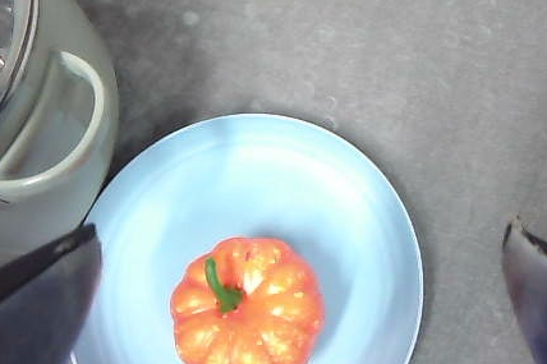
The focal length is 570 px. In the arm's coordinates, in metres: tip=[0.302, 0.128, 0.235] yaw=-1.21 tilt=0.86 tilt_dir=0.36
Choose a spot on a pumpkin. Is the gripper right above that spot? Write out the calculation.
Pumpkin: at (247, 316)
Where the gripper would land: (299, 342)
Gap right in the picture ≈ -0.025 m
Gap up in the picture ≈ 0.012 m
Picture right, in the arm's axes = (cos(yaw), sin(yaw)) = (cos(-1.21), sin(-1.21)) = (0.353, -0.936)
Picture up, in the arm's axes = (-sin(yaw), cos(yaw)) = (0.936, 0.353)
Move = gap right × picture right + gap up × picture up = -0.025 × (0.353, -0.936) + 0.012 × (0.936, 0.353) = (0.002, 0.028) m
New position = tip + move = (0.302, 0.128) + (0.002, 0.028) = (0.304, 0.156) m
Distance to move = √(0.002² + 0.028²) = 0.028 m
Lined up (within 0.02 m)? 0.028 ≥ 0.02, so no
